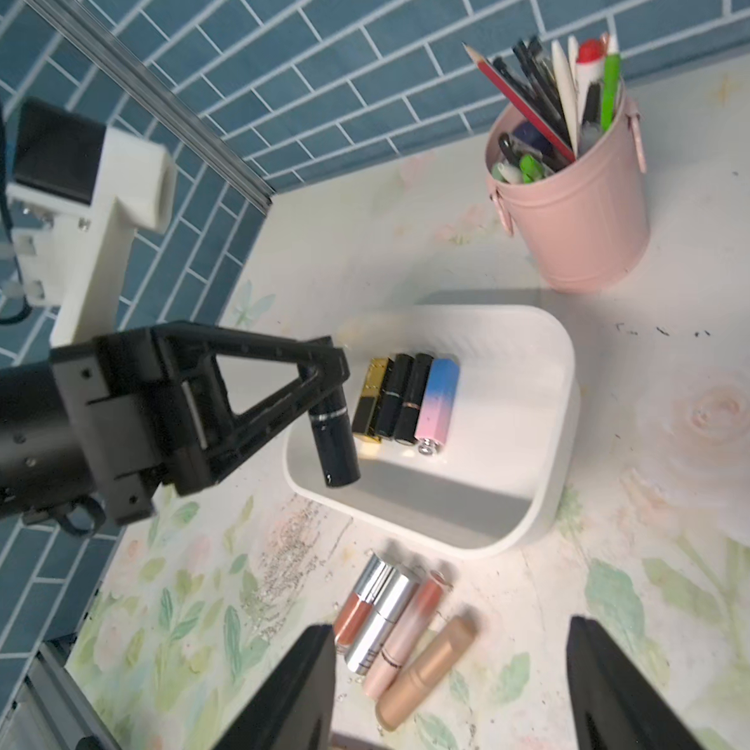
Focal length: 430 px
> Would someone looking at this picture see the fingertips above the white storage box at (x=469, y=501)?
No.
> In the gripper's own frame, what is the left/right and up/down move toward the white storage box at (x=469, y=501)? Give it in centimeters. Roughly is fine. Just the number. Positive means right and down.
[2, 14]
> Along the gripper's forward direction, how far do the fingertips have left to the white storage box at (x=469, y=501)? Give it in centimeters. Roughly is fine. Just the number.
21
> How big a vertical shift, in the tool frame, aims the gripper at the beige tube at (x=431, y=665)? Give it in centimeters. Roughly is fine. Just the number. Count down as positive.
20
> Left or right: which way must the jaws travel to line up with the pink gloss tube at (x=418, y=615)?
left
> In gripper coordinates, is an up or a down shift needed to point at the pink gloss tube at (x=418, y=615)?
down
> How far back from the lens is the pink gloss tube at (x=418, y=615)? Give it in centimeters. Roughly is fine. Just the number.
32
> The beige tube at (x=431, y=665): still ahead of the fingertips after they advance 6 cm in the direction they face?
Yes.
